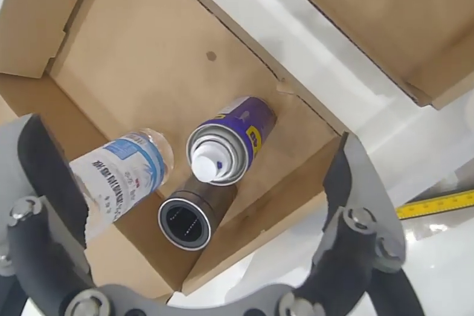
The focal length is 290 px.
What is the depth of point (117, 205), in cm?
23.2
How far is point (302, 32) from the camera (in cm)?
23.5
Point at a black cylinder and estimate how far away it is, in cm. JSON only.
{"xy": [191, 215], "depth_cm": 25.7}
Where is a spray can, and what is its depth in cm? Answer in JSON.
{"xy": [223, 146], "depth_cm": 17.5}
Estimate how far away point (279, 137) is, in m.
0.263
